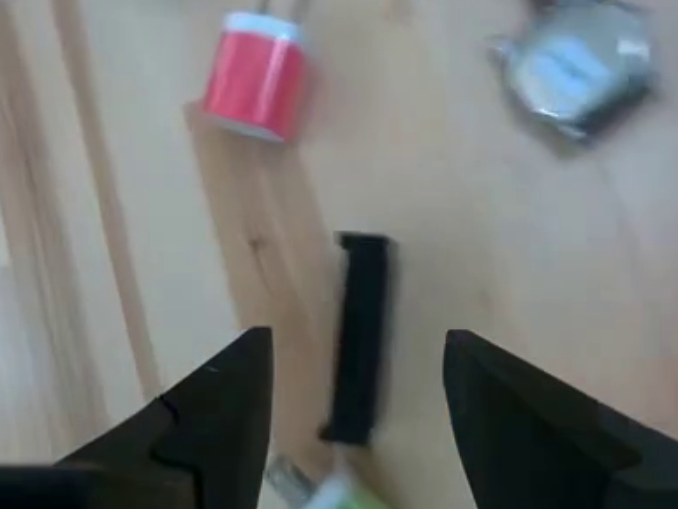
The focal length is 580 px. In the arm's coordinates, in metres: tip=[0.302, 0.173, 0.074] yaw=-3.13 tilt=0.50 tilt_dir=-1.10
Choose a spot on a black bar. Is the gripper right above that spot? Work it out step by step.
Black bar: pixel (358, 331)
Where the gripper would land: (394, 329)
Error right in the picture: about -0.012 m
Error up in the picture: about -0.001 m
Picture right, in the arm's axes = (cos(yaw), sin(yaw)) = (cos(-3.13), sin(-3.13)) = (-1.000, -0.012)
Picture up, in the arm's axes = (-sin(yaw), cos(yaw)) = (0.012, -1.000)
Move = error right * picture right + error up * picture up = -0.012 * (-1.000, -0.012) + (-0.001) * (0.012, -1.000) = (0.012, 0.001) m
Target = tip + move = (0.302, 0.173) + (0.012, 0.001) = (0.314, 0.174) m
Distance to move = sqrt(0.012^2 + 0.001^2) = 0.012 m
Lined up (within 0.02 m)? 0.012 < 0.02, so yes
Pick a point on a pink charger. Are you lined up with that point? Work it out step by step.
Pink charger: pixel (256, 76)
Where the gripper would land: (394, 329)
Error right in the picture: about -0.040 m
Error up in the picture: about 0.078 m
Picture right, in the arm's axes = (cos(yaw), sin(yaw)) = (cos(-3.13), sin(-3.13)) = (-1.000, -0.012)
Picture up, in the arm's axes = (-sin(yaw), cos(yaw)) = (0.012, -1.000)
Move = error right * picture right + error up * picture up = -0.040 * (-1.000, -0.012) + 0.078 * (0.012, -1.000) = (0.041, -0.078) m
Target = tip + move = (0.302, 0.173) + (0.041, -0.078) = (0.343, 0.095) m
Distance to move = sqrt(0.041^2 + (-0.078)^2) = 0.088 m
Lined up (within 0.02 m)? 0.088 >= 0.02, so no
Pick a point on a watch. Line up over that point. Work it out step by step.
Watch: pixel (569, 62)
Where the gripper would land: (394, 329)
Error right in the picture: about 0.055 m
Error up in the picture: about 0.081 m
Picture right, in the arm's axes = (cos(yaw), sin(yaw)) = (cos(-3.13), sin(-3.13)) = (-1.000, -0.012)
Picture up, in the arm's axes = (-sin(yaw), cos(yaw)) = (0.012, -1.000)
Move = error right * picture right + error up * picture up = 0.055 * (-1.000, -0.012) + 0.081 * (0.012, -1.000) = (-0.054, -0.082) m
Target = tip + move = (0.302, 0.173) + (-0.054, -0.082) = (0.248, 0.091) m
Distance to move = sqrt((-0.054)^2 + (-0.082)^2) = 0.098 m
Lined up already (within 0.02 m)? 0.098 >= 0.02, so no
